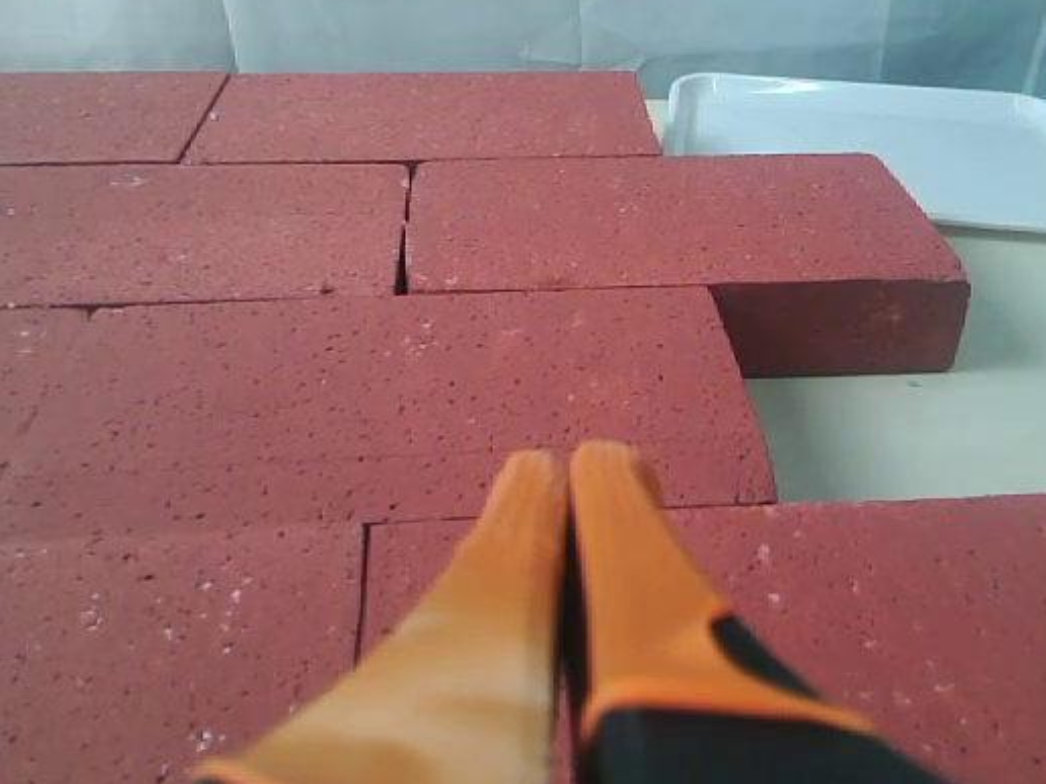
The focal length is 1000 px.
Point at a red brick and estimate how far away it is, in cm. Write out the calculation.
Position in the image: (832, 278)
Opposite edges: (408, 266), (959, 266)
Span in the image = 959 - 408 = 551 px
Real span ~ 23.1 cm
Depth = focal length * real span / span in the image = 1000 * 23.1 / 551 = 41.9 cm
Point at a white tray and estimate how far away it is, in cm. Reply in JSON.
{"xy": [990, 159], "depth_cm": 63.6}
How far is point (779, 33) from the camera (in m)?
0.74
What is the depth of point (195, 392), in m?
0.34
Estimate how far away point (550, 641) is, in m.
0.08
